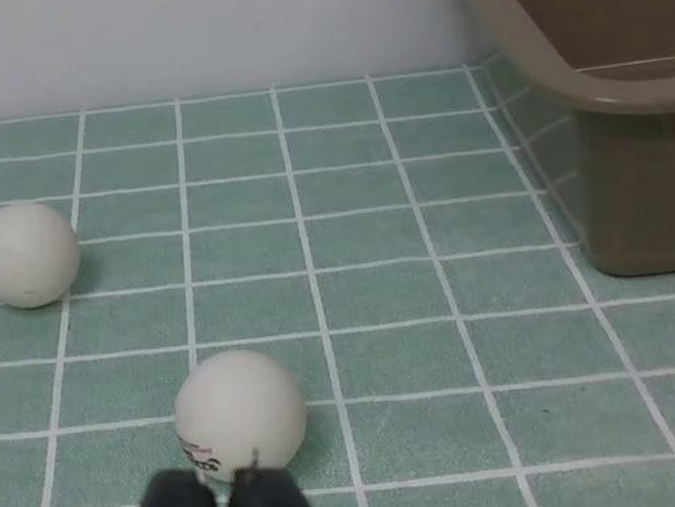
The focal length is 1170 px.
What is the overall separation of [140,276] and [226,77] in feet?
0.531

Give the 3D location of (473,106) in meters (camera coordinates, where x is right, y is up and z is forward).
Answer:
(0.062, 0.068, 0.556)

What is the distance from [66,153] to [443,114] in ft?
0.576

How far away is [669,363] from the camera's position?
1.315ft

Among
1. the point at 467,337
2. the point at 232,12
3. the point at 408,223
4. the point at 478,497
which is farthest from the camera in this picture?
the point at 232,12

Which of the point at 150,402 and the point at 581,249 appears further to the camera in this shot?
the point at 581,249

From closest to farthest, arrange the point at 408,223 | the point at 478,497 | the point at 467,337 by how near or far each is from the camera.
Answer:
the point at 478,497 → the point at 467,337 → the point at 408,223

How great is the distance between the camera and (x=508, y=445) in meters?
0.368

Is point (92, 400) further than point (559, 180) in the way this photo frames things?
No

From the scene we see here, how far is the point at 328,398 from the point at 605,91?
130 mm

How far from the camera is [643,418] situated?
1.245 feet

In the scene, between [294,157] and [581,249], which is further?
[294,157]

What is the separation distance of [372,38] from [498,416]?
25.5 centimetres

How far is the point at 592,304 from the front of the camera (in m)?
0.428

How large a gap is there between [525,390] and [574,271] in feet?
0.234

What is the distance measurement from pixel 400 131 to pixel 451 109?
0.031 m

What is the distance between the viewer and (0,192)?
501mm

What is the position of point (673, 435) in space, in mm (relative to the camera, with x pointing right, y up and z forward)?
(101, -55, 373)

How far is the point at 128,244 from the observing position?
18.33 inches

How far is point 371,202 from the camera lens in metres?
0.488

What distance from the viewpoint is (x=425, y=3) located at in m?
0.572

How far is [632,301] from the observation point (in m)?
0.429

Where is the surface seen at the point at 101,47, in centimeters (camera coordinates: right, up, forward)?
(-11.3, 9.9, 55.4)
